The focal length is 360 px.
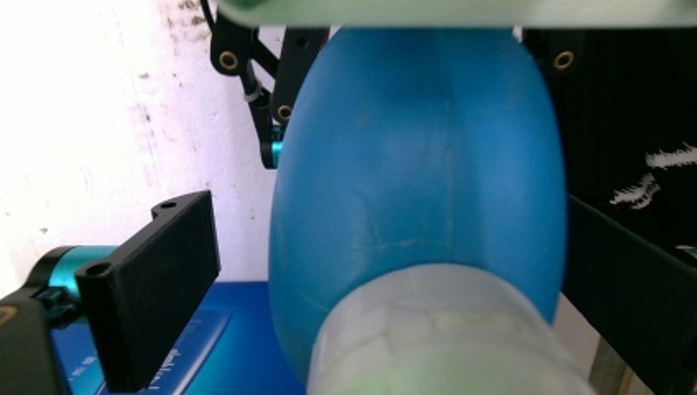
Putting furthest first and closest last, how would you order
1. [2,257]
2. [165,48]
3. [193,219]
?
[2,257], [165,48], [193,219]

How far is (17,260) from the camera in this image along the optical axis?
0.324 metres

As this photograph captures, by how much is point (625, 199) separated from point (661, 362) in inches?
14.61

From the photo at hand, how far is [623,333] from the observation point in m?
0.076

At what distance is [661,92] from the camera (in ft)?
1.001

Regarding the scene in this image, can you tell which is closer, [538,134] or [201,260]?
[538,134]

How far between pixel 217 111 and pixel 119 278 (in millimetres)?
241

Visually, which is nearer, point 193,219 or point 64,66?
point 193,219

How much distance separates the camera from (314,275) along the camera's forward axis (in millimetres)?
75

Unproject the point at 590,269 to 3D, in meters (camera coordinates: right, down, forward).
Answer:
(0.057, 0.017, 0.083)

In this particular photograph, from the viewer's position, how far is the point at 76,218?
310mm

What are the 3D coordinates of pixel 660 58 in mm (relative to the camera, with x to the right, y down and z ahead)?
(257, -115, 293)

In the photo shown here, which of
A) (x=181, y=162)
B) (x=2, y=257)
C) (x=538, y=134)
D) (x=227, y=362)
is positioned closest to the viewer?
(x=538, y=134)

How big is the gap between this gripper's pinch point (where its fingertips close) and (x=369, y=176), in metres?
0.057

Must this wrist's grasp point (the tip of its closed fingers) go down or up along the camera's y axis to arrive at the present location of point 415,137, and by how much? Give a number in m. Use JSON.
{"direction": "up", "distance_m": 0.017}

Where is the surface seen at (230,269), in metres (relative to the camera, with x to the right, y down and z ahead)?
(-0.108, 0.065, 0.326)

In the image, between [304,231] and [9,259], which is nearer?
[304,231]

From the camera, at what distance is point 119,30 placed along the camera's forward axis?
261mm

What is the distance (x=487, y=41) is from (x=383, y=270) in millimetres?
43

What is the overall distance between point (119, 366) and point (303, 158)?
0.053 meters

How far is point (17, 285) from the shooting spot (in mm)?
332

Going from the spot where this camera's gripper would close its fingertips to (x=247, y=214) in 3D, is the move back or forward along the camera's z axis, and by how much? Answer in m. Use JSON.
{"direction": "forward", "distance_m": 0.195}

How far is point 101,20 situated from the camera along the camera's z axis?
25.9 centimetres

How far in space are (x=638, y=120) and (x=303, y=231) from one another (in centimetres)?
38.1

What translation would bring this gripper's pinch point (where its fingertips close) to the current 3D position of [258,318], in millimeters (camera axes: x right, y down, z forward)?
(-80, 87, 166)

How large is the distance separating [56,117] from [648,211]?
1.823 feet

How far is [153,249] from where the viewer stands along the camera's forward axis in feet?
0.239
